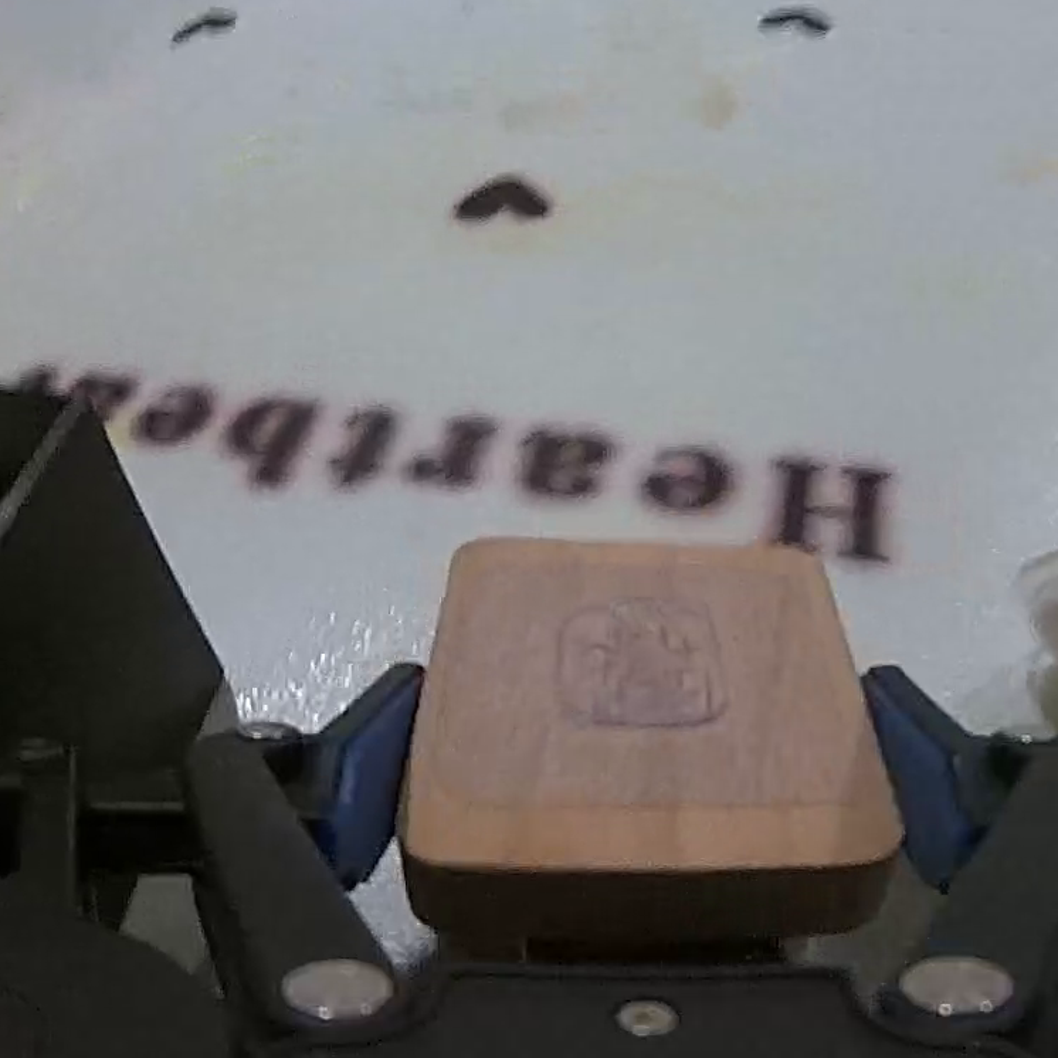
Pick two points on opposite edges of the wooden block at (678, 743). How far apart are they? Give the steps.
Real span ≈ 5.0 cm
Edges: (410, 749), (876, 740)
Span in pixels = √((876 - 410)² + (749 - 740)²) = 466 px
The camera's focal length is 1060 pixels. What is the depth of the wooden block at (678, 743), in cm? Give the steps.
Distance from the camera = focal length × real span / span in pixels = 1060 × 5.0 / 466 = 11.4 cm
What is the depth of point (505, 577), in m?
0.132
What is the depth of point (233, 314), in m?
0.258
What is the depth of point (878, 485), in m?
0.213
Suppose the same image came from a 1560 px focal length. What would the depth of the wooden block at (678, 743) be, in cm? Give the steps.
Distance from the camera = focal length × real span / span in pixels = 1560 × 5.0 / 466 = 16.7 cm
